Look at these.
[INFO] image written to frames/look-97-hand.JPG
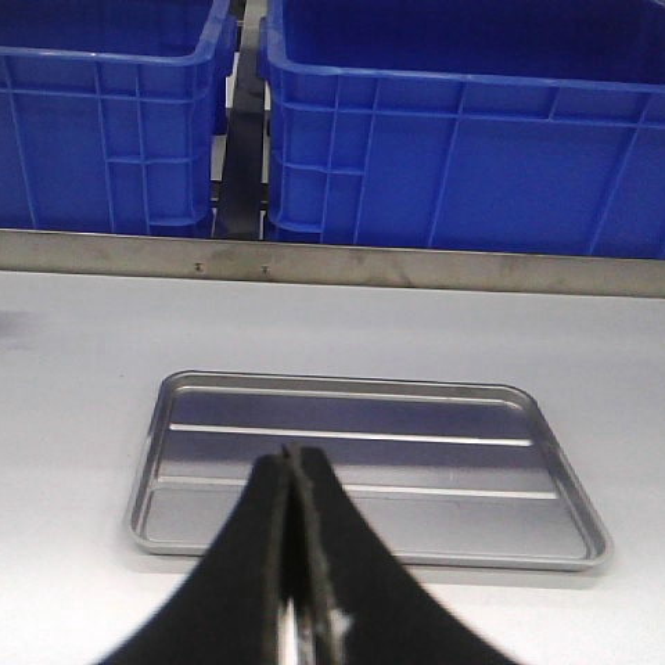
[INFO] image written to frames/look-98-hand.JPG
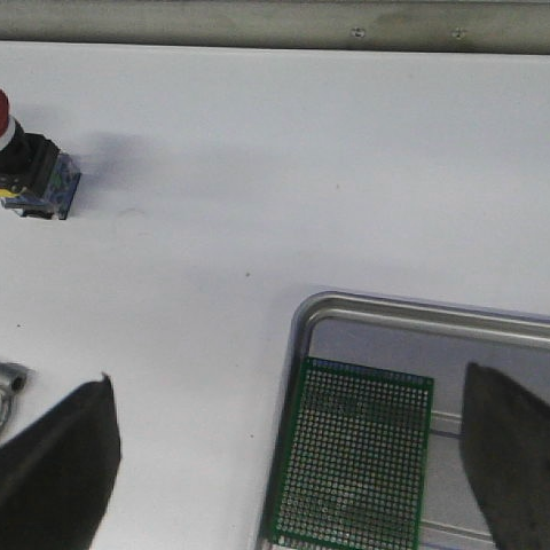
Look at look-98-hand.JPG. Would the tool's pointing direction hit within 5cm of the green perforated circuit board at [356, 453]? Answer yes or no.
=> no
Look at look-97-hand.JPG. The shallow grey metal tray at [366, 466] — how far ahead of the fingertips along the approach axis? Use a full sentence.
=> The shallow grey metal tray at [366, 466] lies ahead of the gripper tips, along the gripper axis, by 22.2cm.
